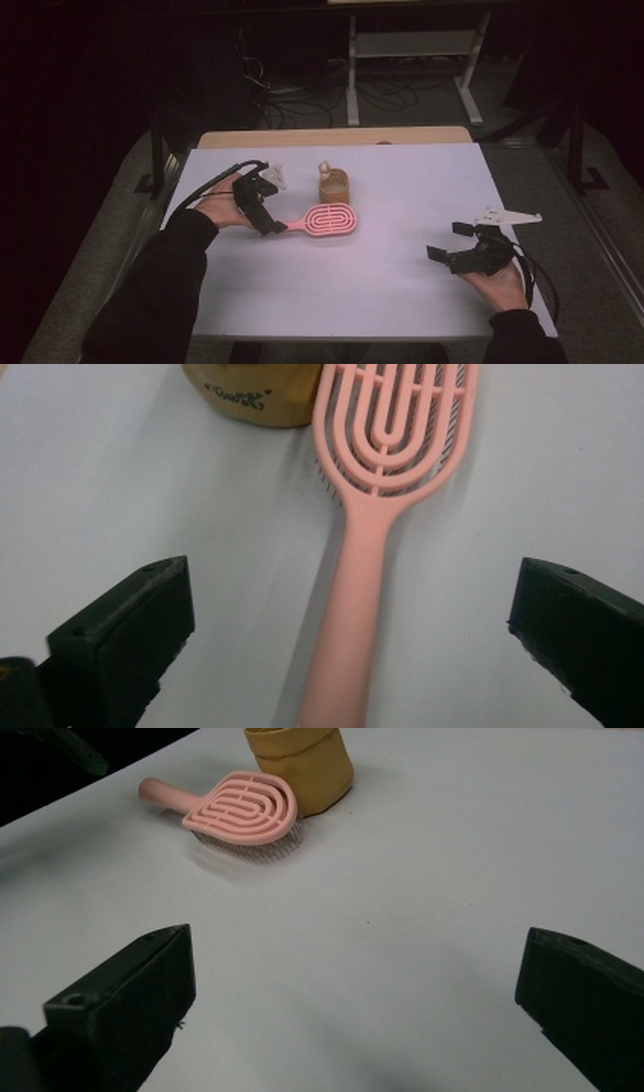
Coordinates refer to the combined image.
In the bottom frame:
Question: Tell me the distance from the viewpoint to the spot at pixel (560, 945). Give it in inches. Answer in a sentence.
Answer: From the viewpoint of this photo, the spot at pixel (560, 945) is 3.0 in away.

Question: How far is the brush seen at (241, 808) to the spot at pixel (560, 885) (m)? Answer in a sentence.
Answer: distance from the brush seen at (241, 808) to the spot at pixel (560, 885) is roughly 0.227 m

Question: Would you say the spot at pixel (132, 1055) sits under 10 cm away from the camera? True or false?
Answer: true

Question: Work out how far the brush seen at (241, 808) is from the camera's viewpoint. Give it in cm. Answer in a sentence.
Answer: Seen from the camera, the brush seen at (241, 808) lies at a depth of 26.8 cm.

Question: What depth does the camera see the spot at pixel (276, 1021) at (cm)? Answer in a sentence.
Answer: Measured from the camera, the spot at pixel (276, 1021) is 17.1 cm away.

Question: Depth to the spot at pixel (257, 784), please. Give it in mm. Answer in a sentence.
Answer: The camera is separated from the spot at pixel (257, 784) by 274 mm.

